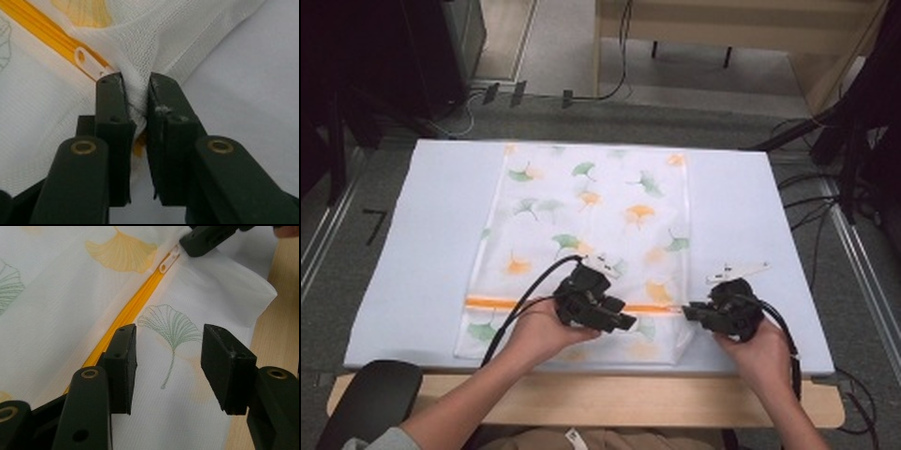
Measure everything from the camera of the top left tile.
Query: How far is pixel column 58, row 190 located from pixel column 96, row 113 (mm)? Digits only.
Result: 27
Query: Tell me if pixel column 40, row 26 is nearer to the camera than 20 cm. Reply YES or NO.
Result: YES
